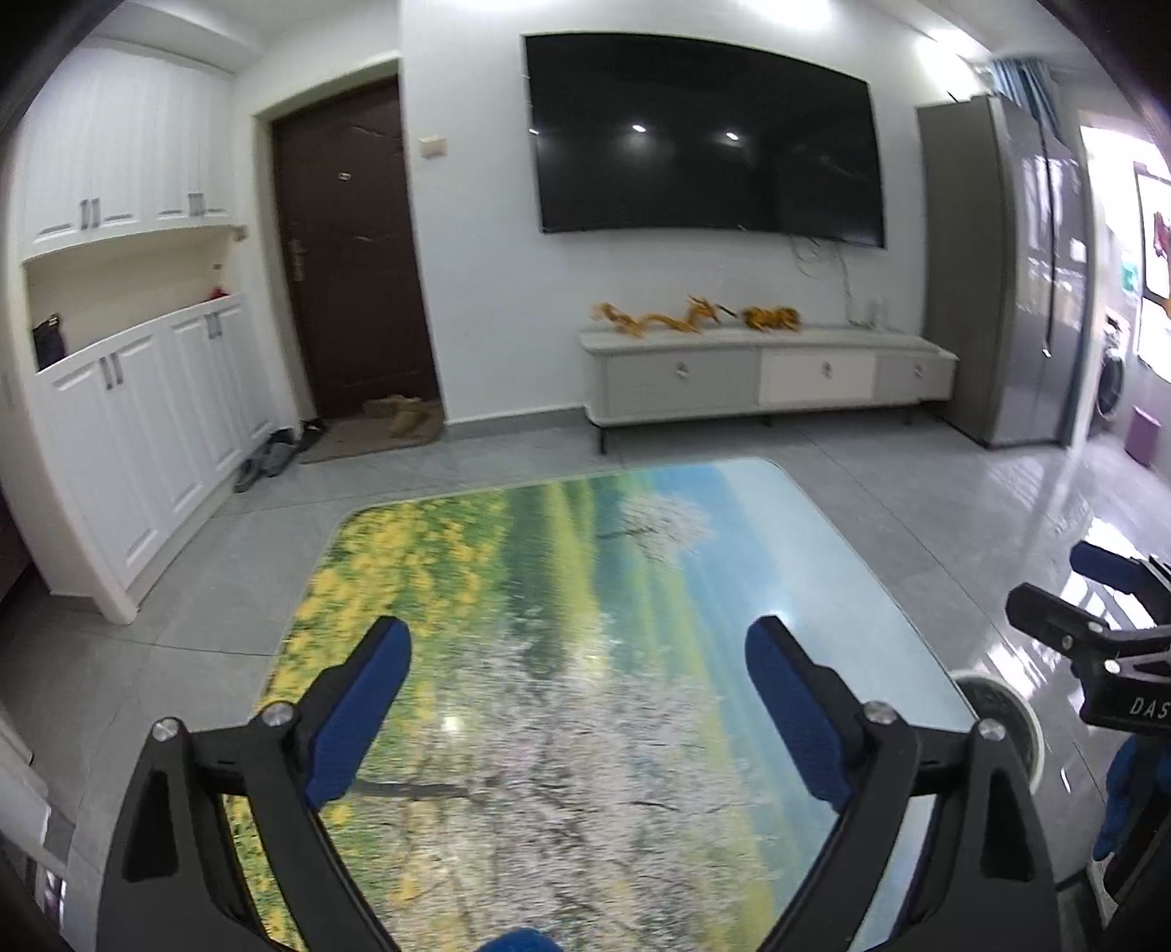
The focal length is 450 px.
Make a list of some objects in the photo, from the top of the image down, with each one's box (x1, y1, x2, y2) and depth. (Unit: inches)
- brown door: [274, 80, 438, 417], 79.2 in
- golden dragon figurine: [592, 302, 699, 338], 62.6 in
- white tv cabinet: [579, 327, 957, 453], 60.8 in
- brown doormat: [299, 401, 444, 464], 83.8 in
- shoe: [389, 404, 427, 437], 81.3 in
- shoe: [296, 417, 328, 453], 84.6 in
- shoe: [258, 442, 297, 477], 75.2 in
- shoe: [233, 448, 264, 494], 70.6 in

